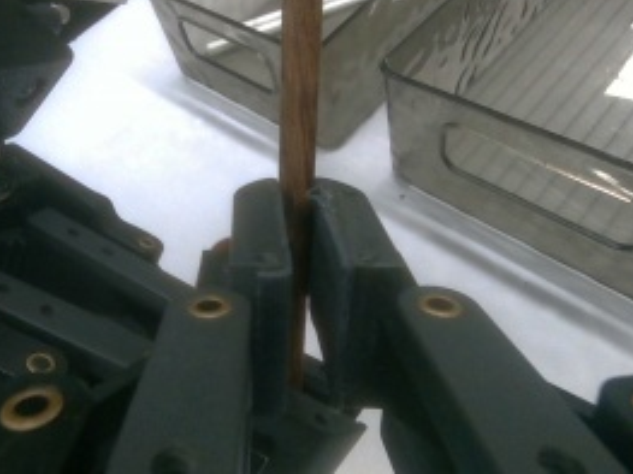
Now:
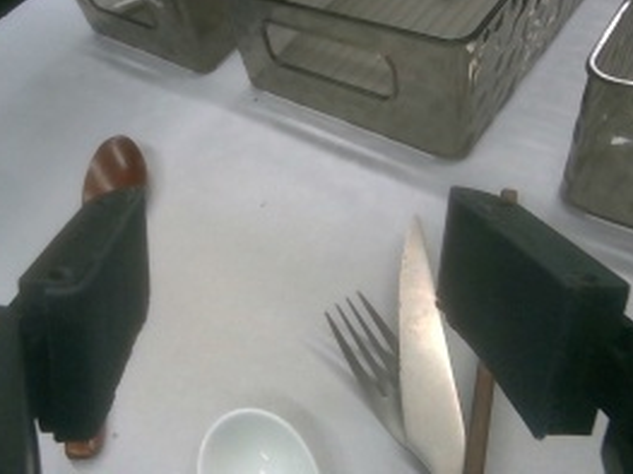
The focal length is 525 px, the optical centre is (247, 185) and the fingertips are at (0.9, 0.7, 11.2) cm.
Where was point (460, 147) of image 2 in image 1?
out of view
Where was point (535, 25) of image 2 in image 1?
out of view
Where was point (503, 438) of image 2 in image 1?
out of view
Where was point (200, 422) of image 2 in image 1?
out of view
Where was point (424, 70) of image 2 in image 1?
out of view
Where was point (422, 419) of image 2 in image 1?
out of view
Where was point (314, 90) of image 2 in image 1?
[495, 204]
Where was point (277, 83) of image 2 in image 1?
[439, 184]
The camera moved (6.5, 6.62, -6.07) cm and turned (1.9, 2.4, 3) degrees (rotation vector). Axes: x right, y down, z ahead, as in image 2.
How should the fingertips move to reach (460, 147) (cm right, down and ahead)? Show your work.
Same point in image 1: out of view, so can't triangulate
Depth ≈ 26.0 cm
Right of the camera = (x − centre x) × depth ÷ focal length = (460 − 247) × 26.0 ÷ 525 = 10.5 cm
Down from the camera = (y − centre y) × depth ÷ focal length = (147 − 185) × 26.0 ÷ 525 = -1.9 cm
Offset = (right, down, depth) − fingertips = (10.5, -1.9, 26.0) − (0.9, 0.7, 11.2) = (9.6, -2.6, 14.8) cm
Between the fingers? no
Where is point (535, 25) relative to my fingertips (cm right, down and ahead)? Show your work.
Same point in image 1: out of view, so can't triangulate
Depth ≈ 26.4 cm
Right of the camera = (x − centre x) × depth ÷ focal length = (535 − 247) × 26.4 ÷ 525 = 14.5 cm
Down from the camera = (y − centre y) × depth ÷ focal length = (25 − 185) × 26.4 ÷ 525 = -8.0 cm
Offset = (right, down, depth) − fingertips = (14.5, -8.0, 26.4) − (0.9, 0.7, 11.2) = (13.6, -8.7, 15.2) cm
Between the fingers? no
